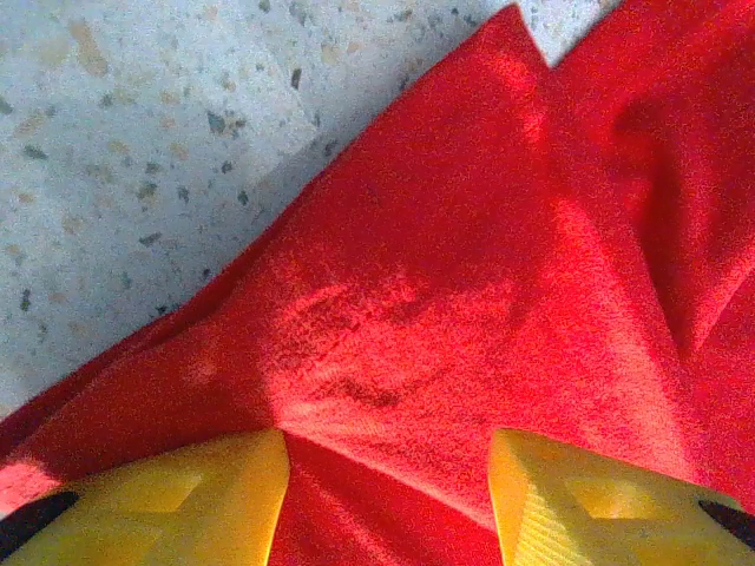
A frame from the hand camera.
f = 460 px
Your fingertips get to the red cloth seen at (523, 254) if you move the hand 3.1 centimetres to the right, 3.2 centimetres up and 2.7 centimetres forward.
